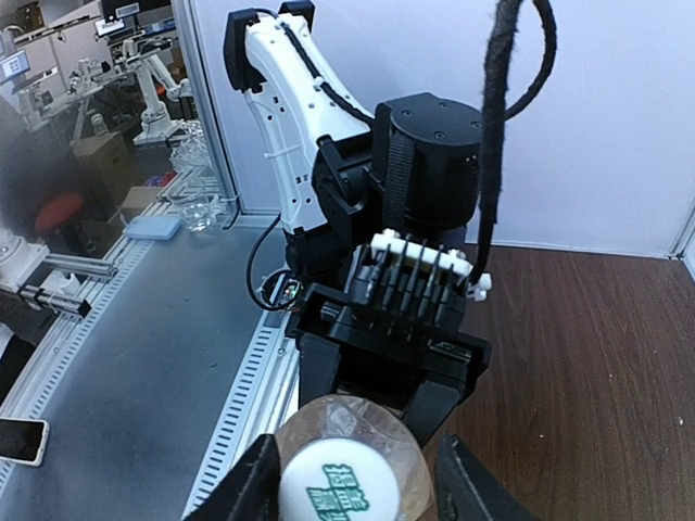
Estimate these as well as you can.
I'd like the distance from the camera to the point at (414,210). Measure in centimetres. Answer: roughly 19.6 centimetres
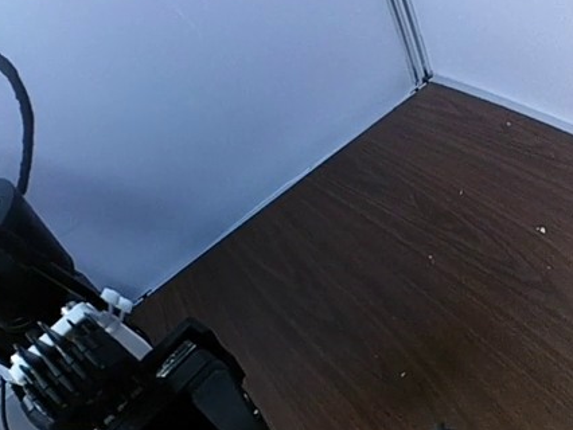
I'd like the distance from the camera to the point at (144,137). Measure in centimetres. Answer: roughly 62.6 centimetres
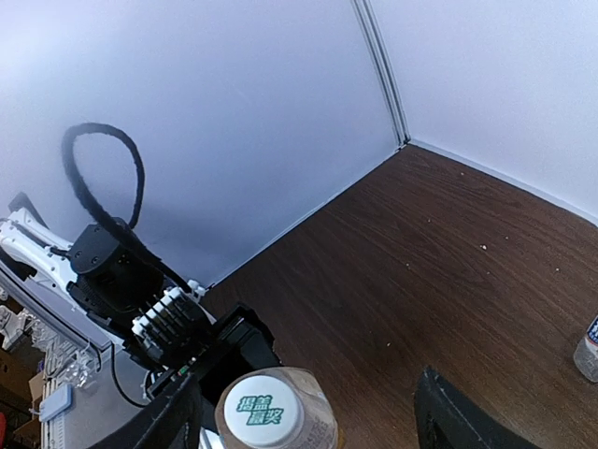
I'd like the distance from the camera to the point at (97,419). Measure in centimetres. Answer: roughly 50.8 centimetres
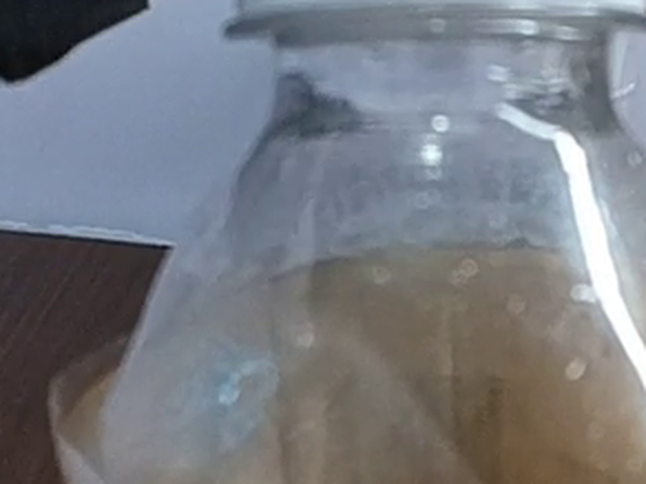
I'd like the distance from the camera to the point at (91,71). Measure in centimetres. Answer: roughly 73.7 centimetres
